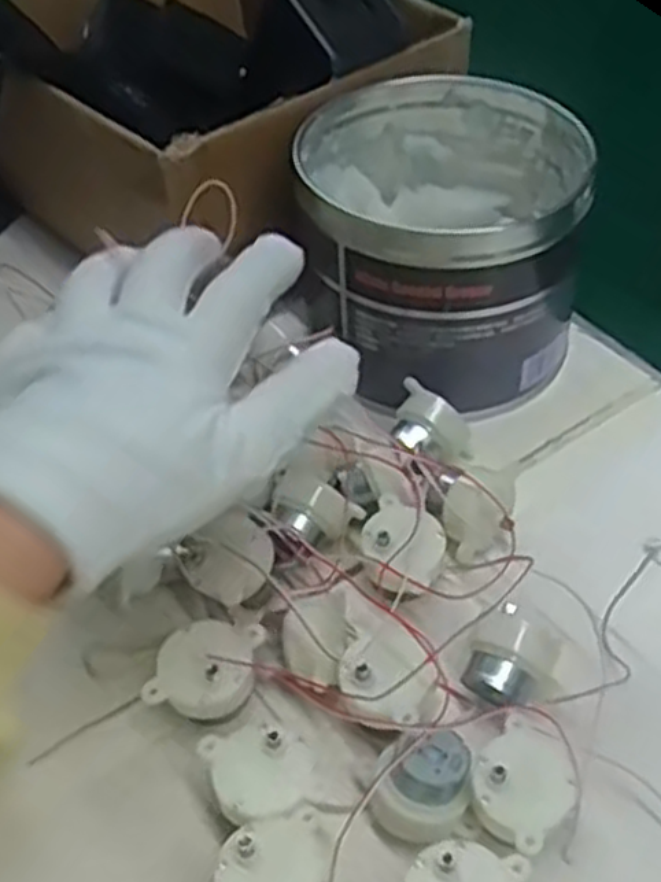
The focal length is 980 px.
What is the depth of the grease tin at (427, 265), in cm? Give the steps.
Edges: (462, 74), (462, 413)
Real size ≈ 15.7 cm
Apparent size = 413 − 74 = 339 px
Distance = focal length × real size / apparent size = 980 × 15.7 / 339 = 45.4 cm
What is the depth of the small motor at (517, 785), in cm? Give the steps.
Edges: (559, 740), (489, 832)
Real size ≈ 3.7 cm
Apparent size = √((559 − 489)² + (832 − 740)²) = 116 px
Distance = focal length × real size / apparent size = 980 × 3.7 / 116 = 31.3 cm
